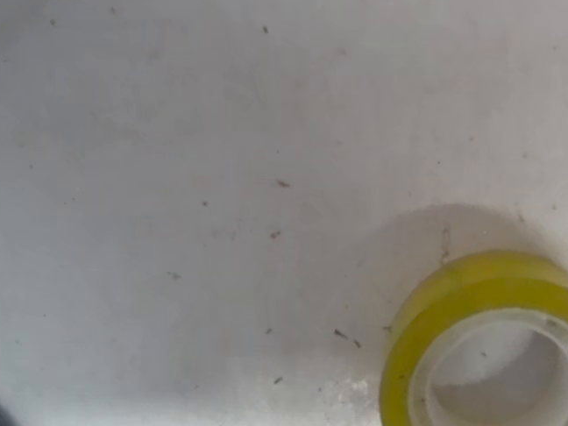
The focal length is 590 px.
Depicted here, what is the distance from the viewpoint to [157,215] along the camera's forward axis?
131 millimetres

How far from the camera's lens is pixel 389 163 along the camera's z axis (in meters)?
0.118

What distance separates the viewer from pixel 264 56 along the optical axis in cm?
12.0

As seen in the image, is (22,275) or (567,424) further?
(22,275)

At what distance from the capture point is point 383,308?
0.405ft

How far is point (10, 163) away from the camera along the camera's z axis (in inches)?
5.33

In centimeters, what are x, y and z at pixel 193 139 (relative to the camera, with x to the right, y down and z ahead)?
(-1.7, -1.3, 12.6)

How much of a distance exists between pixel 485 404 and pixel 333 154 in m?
0.061

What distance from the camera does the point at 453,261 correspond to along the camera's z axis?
118 mm

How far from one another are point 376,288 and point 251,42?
0.052 meters

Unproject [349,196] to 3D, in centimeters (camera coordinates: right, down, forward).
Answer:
(1.4, -0.3, 12.1)

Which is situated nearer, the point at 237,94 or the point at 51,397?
the point at 237,94

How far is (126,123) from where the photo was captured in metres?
0.128

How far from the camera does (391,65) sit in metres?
0.115

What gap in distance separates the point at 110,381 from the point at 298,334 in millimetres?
45

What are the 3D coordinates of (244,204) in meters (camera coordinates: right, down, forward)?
(-0.007, -0.001, 0.126)

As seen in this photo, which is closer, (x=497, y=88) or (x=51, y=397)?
(x=497, y=88)

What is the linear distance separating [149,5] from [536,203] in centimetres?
8.3

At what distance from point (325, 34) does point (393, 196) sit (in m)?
0.032

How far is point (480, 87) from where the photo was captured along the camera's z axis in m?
0.112

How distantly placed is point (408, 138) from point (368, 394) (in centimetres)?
5.3
